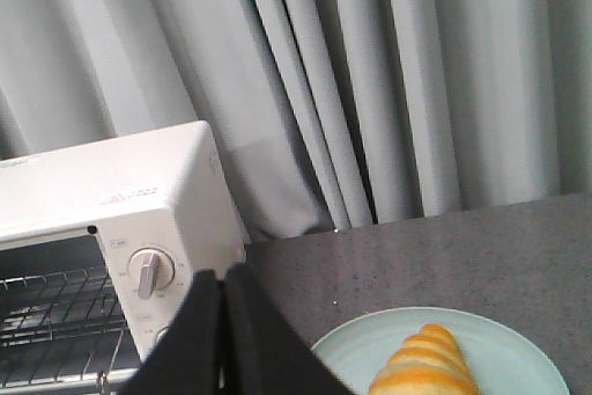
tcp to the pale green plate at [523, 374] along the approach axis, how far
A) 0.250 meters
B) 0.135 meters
A
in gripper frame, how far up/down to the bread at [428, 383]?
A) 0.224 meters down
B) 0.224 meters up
A
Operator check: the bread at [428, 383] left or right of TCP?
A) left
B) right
B
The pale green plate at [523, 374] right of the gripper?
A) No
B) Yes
B
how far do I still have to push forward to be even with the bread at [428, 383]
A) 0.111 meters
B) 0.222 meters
B
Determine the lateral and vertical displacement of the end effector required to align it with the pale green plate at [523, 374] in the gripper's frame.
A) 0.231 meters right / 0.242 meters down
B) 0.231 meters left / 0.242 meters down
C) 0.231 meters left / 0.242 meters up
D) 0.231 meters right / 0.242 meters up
A
